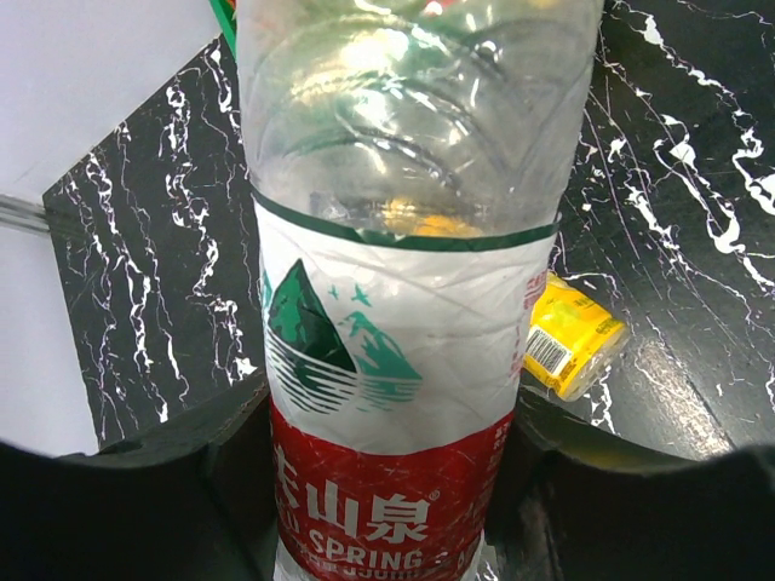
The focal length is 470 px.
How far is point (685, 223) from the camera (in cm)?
35.6
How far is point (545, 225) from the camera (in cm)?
7.4
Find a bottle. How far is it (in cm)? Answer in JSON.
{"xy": [409, 126], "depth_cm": 6.3}
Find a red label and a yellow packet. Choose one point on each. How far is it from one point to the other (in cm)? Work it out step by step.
Red label: pixel (361, 515), depth ~ 8.6 cm
Yellow packet: pixel (574, 339), depth ~ 31.0 cm
Offset in the image plane ~ 12.7 cm
Depth offset = 31.0 - 8.6 = 22.4 cm
Distance = sqrt(offset in the image plane**2 + depth offset**2) = sqrt(12.7**2 + 22.4**2) = 25.7 cm
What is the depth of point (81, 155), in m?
0.664
